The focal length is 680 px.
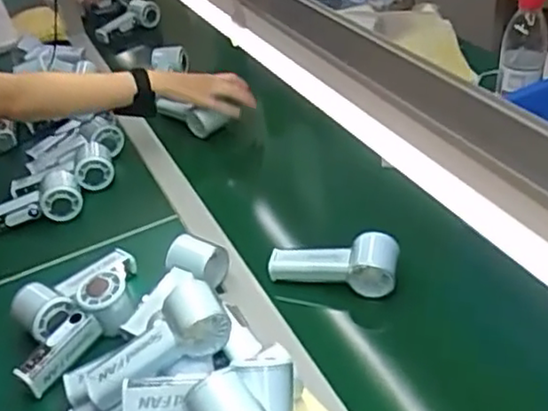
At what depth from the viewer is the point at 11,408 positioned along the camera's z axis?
760 millimetres

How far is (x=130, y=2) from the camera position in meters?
1.525

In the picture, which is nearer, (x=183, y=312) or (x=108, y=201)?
(x=183, y=312)

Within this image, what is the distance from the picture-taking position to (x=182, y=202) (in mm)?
1037

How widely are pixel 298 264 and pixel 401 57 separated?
1.691ft

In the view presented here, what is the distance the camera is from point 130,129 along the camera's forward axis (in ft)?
3.705

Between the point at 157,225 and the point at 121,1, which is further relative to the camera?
the point at 121,1

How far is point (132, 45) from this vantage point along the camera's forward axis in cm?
143.6

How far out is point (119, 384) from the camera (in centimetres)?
65.9

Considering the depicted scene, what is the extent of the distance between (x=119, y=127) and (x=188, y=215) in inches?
7.85

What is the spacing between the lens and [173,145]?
1174 millimetres

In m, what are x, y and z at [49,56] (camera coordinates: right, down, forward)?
(-0.431, -0.286, 1.294)

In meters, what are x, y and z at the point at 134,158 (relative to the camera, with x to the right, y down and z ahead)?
(-0.223, -0.075, 1.083)

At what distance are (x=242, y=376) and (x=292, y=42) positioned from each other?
316mm

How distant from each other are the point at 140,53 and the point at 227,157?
1.381 ft

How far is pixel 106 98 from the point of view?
1.041 metres

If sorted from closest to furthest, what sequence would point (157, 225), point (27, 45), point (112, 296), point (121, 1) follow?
point (112, 296)
point (157, 225)
point (27, 45)
point (121, 1)

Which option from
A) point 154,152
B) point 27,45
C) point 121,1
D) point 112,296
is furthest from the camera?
point 121,1

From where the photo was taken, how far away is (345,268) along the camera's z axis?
0.803 metres

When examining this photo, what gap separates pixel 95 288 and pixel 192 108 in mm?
408

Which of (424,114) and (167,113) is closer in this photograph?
(424,114)

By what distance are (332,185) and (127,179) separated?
0.711 meters

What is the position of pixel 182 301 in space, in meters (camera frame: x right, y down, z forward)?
(-0.090, 0.093, 0.669)
